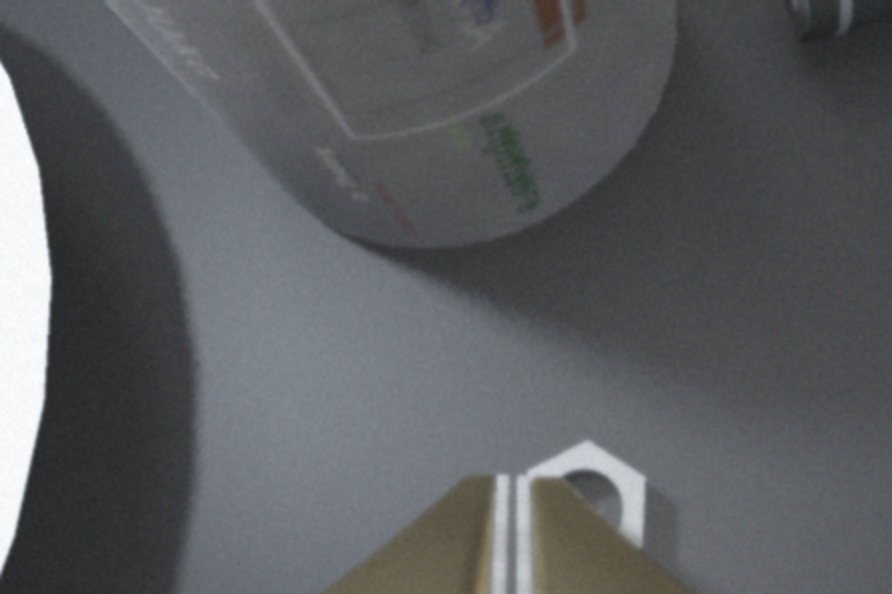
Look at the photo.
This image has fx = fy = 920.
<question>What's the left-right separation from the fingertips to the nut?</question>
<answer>right by 1.3 centimeters</answer>
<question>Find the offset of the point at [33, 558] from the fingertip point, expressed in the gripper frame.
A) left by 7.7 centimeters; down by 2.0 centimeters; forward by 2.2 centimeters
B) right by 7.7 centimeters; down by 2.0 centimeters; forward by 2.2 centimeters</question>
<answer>A) left by 7.7 centimeters; down by 2.0 centimeters; forward by 2.2 centimeters</answer>
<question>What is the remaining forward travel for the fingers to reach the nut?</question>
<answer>0.7 centimeters</answer>
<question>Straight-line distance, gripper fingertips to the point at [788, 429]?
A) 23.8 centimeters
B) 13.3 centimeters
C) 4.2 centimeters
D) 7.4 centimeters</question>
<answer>C) 4.2 centimeters</answer>
